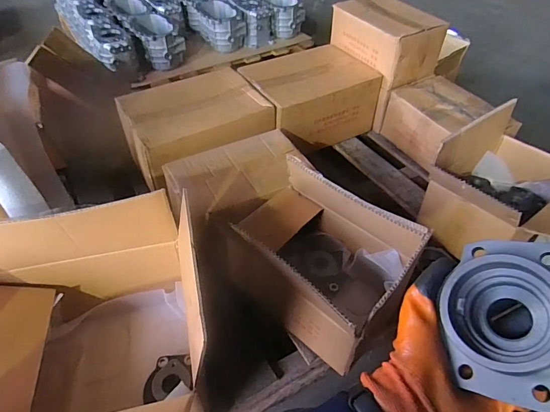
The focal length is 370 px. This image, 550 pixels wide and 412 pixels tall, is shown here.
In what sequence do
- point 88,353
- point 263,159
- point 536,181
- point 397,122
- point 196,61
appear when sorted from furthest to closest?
point 196,61
point 397,122
point 536,181
point 263,159
point 88,353

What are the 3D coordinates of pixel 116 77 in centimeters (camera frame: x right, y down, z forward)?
(-63.4, -51.7, 148.7)

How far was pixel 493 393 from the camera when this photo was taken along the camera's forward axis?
275mm

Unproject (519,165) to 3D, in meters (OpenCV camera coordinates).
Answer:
(0.688, -0.115, 1.043)

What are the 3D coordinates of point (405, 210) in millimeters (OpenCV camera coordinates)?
(379, 14, 1074)

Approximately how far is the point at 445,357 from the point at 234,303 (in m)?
0.533

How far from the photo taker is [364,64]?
1.225 metres

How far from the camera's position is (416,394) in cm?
28.5

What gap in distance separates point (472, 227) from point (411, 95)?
52.3cm

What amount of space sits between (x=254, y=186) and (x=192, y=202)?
14.4 centimetres

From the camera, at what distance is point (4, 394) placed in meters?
0.547

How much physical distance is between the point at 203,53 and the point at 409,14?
939 mm

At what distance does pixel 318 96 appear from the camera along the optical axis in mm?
1085

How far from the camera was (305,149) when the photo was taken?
116.6 centimetres

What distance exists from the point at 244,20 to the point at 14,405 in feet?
5.563

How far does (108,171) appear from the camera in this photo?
1141 mm

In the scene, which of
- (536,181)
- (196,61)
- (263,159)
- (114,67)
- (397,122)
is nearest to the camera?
(263,159)

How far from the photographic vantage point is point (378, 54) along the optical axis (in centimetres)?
116.3

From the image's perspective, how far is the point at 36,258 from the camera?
639 mm

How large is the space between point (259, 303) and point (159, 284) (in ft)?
0.708

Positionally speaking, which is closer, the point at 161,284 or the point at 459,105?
the point at 161,284

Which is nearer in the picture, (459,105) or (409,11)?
(459,105)

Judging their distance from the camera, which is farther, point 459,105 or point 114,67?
point 114,67
